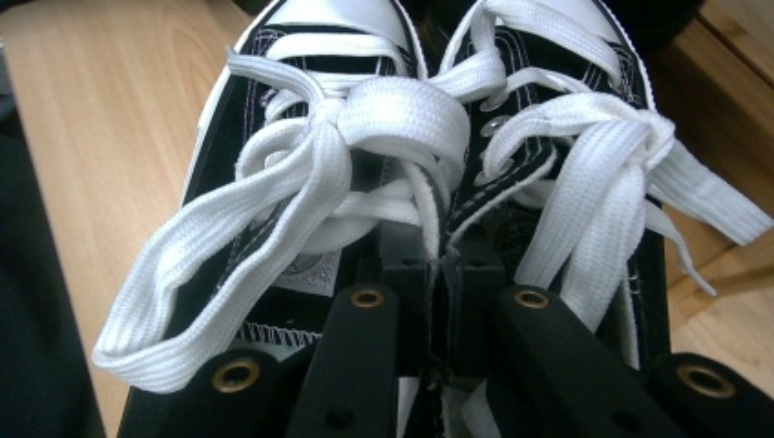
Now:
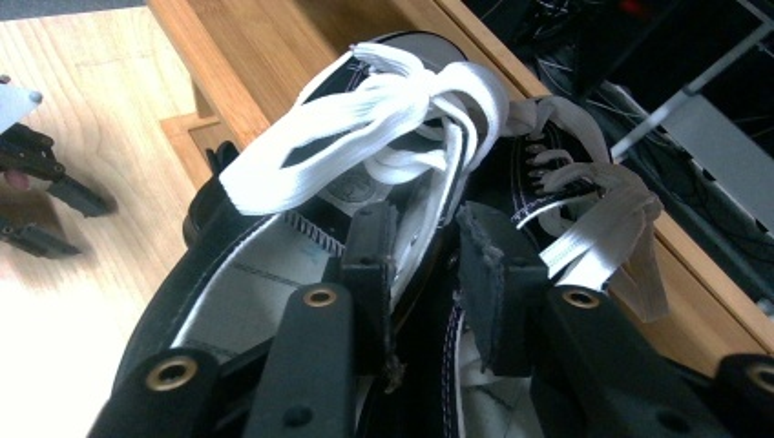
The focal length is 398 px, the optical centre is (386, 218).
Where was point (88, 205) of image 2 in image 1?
out of view
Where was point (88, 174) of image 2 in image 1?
out of view
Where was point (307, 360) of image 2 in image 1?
on the gripper
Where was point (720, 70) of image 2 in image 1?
out of view
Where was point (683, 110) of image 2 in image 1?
out of view
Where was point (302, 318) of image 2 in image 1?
on the gripper
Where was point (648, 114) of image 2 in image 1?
out of view
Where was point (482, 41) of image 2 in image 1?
out of view
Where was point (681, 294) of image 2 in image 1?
out of view
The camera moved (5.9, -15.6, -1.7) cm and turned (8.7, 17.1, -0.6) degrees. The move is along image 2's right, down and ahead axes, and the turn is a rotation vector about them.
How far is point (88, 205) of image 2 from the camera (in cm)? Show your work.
Same point in image 1: out of view, so can't triangulate
Depth by eye: about 33.9 cm
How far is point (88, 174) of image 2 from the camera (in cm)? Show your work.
Same point in image 1: out of view, so can't triangulate
Depth by eye: about 36.2 cm
